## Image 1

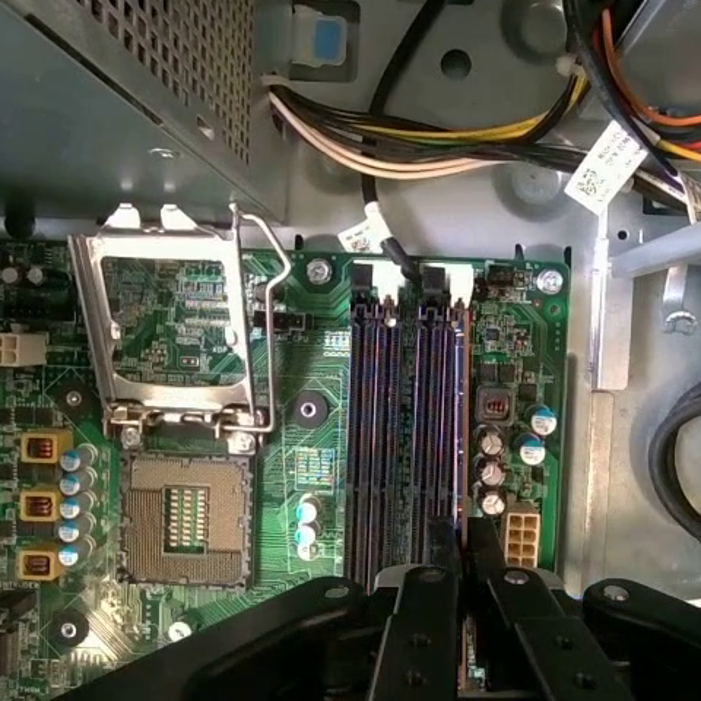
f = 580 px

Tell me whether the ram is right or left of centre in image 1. Right
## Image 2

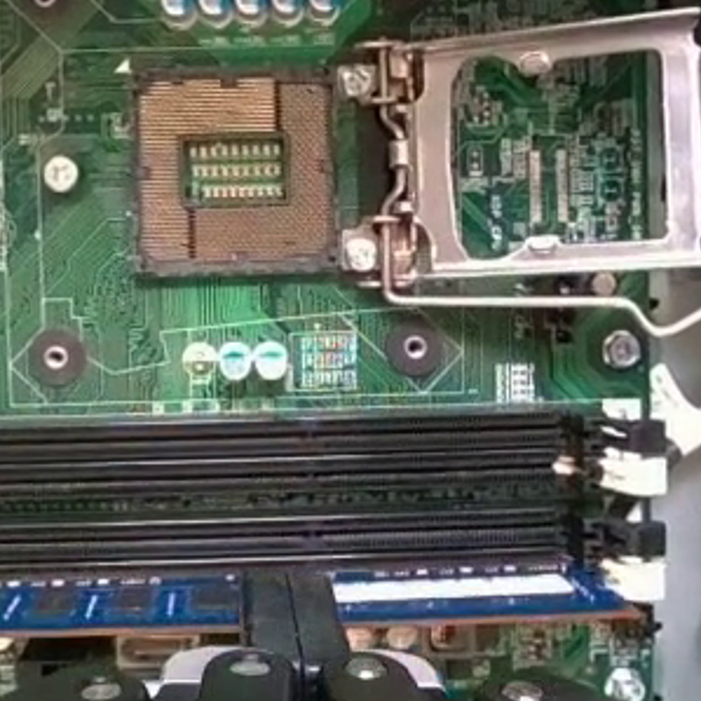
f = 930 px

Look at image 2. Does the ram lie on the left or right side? Left
